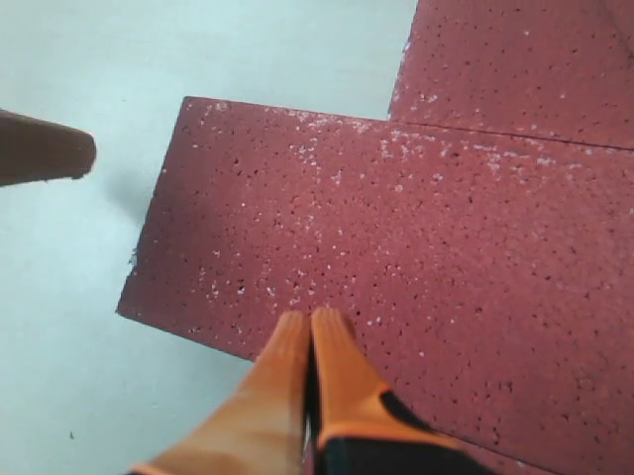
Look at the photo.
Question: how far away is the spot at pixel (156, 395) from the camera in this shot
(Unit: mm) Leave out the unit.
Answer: 283

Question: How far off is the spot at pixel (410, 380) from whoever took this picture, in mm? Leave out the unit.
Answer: 194

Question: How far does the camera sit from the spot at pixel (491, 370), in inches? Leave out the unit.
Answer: 7.3

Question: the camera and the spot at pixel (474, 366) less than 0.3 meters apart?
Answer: Yes

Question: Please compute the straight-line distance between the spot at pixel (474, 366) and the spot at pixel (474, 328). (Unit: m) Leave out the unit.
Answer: 0.014

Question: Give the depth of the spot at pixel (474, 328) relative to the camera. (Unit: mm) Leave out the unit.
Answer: 190

